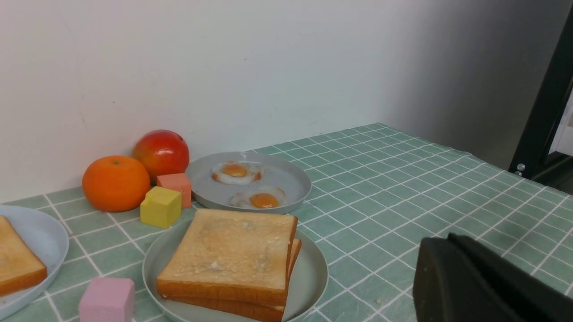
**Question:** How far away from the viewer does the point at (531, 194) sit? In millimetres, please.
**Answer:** 743 millimetres

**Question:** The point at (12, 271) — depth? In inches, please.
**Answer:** 14.2 inches

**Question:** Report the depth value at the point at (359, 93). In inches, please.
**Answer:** 35.7 inches

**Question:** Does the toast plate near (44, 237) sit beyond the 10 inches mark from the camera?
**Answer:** Yes

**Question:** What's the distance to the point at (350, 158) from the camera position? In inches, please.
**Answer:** 31.7 inches

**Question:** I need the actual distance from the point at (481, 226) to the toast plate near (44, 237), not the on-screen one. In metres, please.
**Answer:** 0.582 metres

